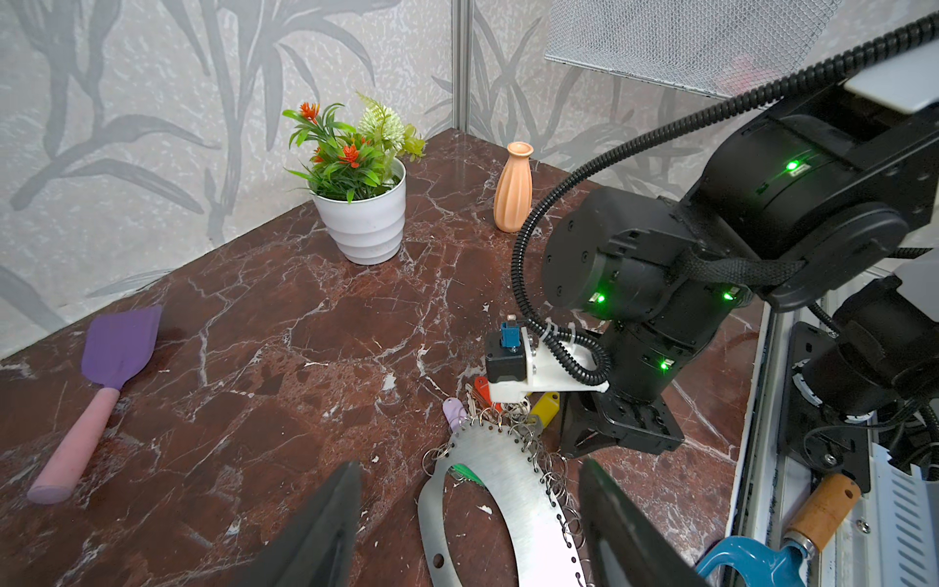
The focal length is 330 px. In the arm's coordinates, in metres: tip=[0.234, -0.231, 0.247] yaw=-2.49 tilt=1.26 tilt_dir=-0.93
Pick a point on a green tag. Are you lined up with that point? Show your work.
Green tag: at (465, 472)
Where the gripper would land, going straight down: below the image
Gap right in the image ≈ 0.008 m
Gap up in the image ≈ 0.081 m
Image right, in the arm's axes = (cos(yaw), sin(yaw)) = (cos(-2.49), sin(-2.49)) = (-0.795, -0.606)
Image up, in the arm's axes = (-sin(yaw), cos(yaw)) = (0.606, -0.795)
Move = gap right × image right + gap up × image up = 0.008 × (-0.795, -0.606) + 0.081 × (0.606, -0.795) = (0.043, -0.069) m
Target = tip + move = (0.234, -0.231) + (0.043, -0.069) = (0.277, -0.300) m
Distance to move = √(0.043² + (-0.069)²) = 0.081 m
Lined up (within 0.02 m)? 0.081 ≥ 0.02, so no
